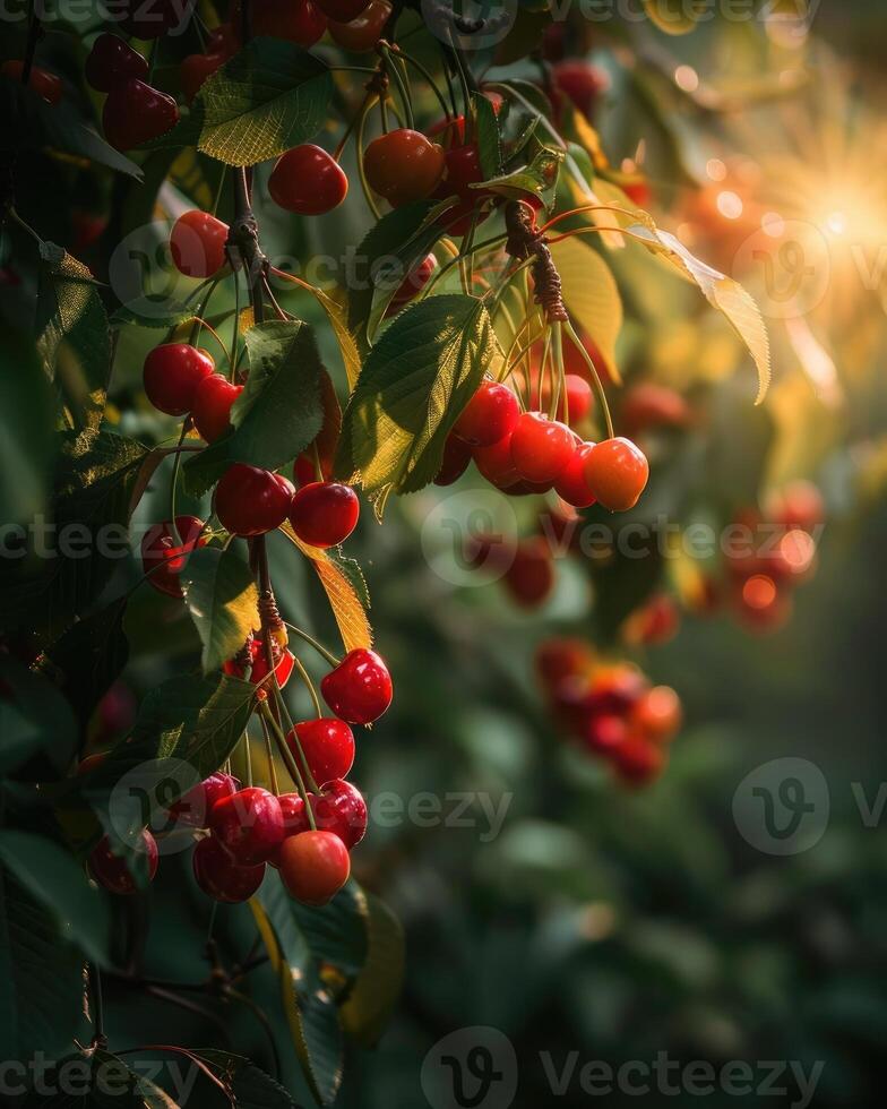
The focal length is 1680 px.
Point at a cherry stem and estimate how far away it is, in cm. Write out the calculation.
Pixel: (594, 377)
Edge pixels: (568, 320), (614, 436)
Apparent size = √((614 − 568)² + (436 − 320)²) = 125 px
Actual size ≈ 3.5 cm
Distance from the camera = focal length × actual size / apparent size = 1680 × 3.5 / 125 = 47.0 cm
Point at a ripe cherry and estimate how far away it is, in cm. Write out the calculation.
Pixel: (403, 165)
Edge pixels: (364, 166), (442, 165)
Apparent size = √((442 − 364)² + (166 − 165)²) = 78 px
Actual size ≈ 2.2 cm
Distance from the camera = focal length × actual size / apparent size = 1680 × 2.2 / 78 = 47.4 cm
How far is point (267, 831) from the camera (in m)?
0.444
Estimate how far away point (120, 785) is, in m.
0.420
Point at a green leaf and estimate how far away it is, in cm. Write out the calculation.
Pixel: (415, 392)
Edge pixels: (363, 484), (470, 297)
Apparent size = √((470 − 363)² + (484 − 297)²) = 215 px
Actual size ≈ 5.7 cm
Distance from the camera = focal length × actual size / apparent size = 1680 × 5.7 / 215 = 44.5 cm
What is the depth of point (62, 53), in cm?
56.7
